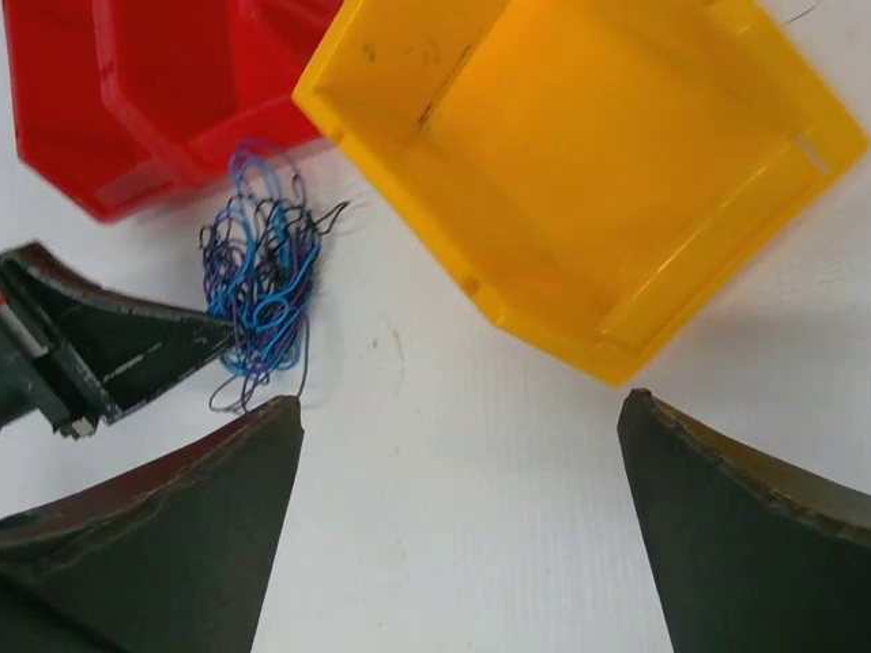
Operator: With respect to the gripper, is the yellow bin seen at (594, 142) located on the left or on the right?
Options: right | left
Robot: right
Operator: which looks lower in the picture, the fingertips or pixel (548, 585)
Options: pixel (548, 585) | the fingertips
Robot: pixel (548, 585)
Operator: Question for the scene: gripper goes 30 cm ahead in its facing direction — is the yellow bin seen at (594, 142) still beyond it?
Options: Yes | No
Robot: No
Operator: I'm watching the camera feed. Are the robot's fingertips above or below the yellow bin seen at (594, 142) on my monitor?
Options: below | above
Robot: below
